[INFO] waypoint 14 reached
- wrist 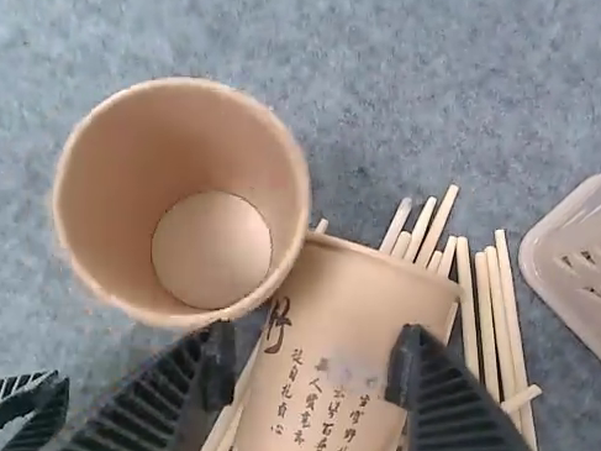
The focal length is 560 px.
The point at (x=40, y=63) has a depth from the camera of 28.0cm.
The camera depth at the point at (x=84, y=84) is 28.1cm.
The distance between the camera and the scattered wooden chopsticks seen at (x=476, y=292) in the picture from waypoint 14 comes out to 27.3cm.
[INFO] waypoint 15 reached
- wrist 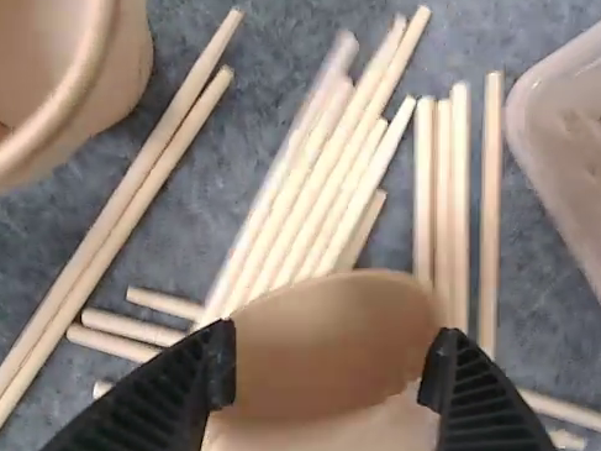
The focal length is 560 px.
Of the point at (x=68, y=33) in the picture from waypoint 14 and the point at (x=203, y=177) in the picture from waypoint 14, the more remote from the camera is the point at (x=68, y=33) in the picture from waypoint 14.
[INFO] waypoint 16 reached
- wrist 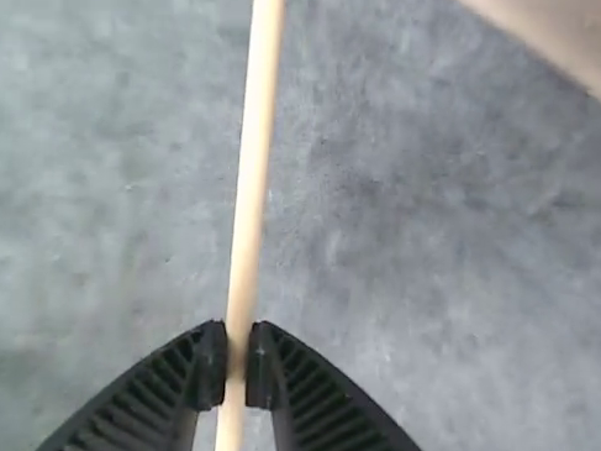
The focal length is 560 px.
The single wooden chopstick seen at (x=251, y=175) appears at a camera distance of 11.8cm.
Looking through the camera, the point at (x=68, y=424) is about 9.0cm away.
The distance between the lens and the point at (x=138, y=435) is 9.0cm.
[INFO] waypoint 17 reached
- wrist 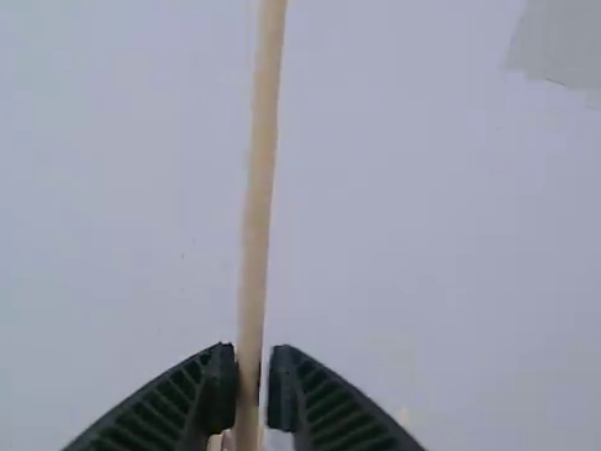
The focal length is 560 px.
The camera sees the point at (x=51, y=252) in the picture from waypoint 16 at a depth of 16.7cm.
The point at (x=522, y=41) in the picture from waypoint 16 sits 15.4cm from the camera.
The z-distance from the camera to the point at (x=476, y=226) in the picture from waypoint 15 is 20.9cm.
